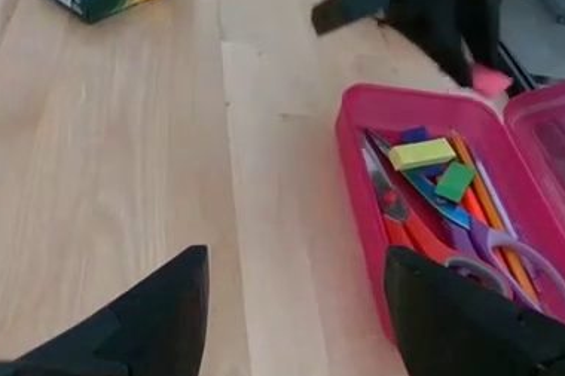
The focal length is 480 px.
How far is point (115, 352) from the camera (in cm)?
6.0
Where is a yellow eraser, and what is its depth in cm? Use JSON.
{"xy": [427, 153], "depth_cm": 37.7}
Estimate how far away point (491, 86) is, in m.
0.344
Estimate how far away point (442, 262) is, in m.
0.314
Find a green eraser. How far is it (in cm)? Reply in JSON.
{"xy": [452, 185], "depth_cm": 36.3}
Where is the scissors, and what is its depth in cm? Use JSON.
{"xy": [411, 235], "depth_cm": 33.1}
